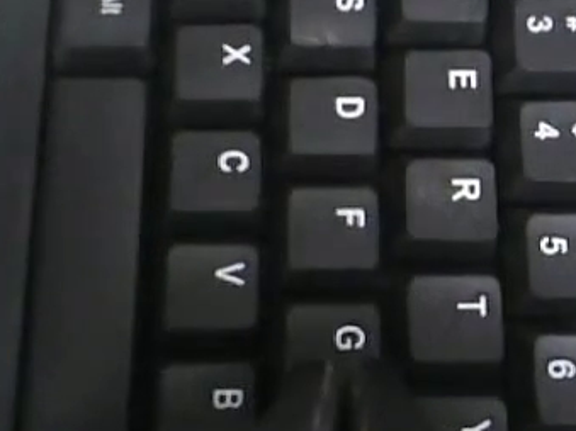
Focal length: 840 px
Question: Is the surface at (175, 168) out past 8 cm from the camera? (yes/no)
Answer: yes

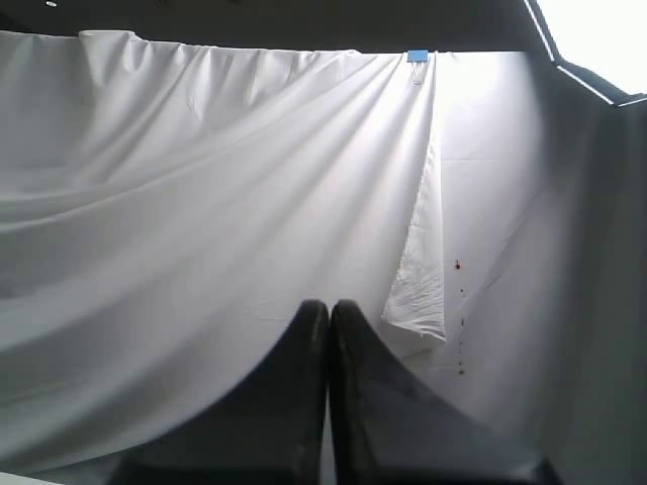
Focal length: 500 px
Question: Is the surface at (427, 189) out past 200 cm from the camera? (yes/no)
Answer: no

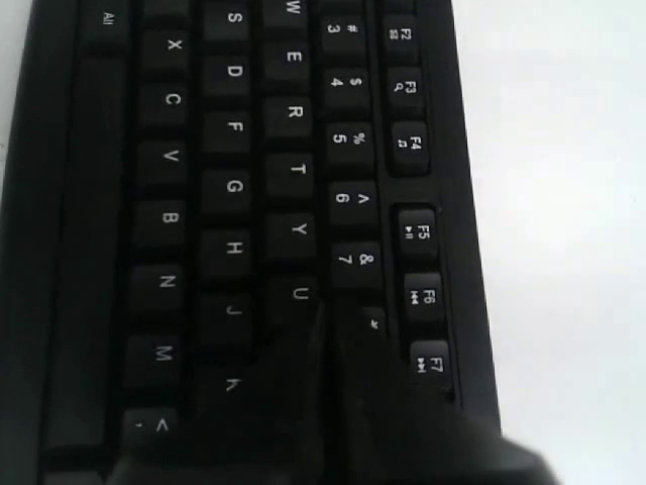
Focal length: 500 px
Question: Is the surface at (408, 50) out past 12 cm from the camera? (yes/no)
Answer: yes

